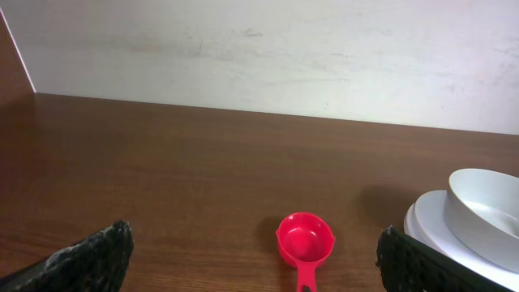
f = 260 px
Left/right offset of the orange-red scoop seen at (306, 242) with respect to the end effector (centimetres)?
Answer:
Around 5.2 cm to the right.
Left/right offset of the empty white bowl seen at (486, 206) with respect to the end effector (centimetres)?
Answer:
Around 27.2 cm to the right.
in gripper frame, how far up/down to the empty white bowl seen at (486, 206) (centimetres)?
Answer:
It's 13.0 cm down in the gripper's frame.
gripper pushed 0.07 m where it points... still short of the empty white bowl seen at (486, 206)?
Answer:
Yes.
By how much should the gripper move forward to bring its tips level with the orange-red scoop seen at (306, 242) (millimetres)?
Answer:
Roughly 145 mm ahead of the tips.
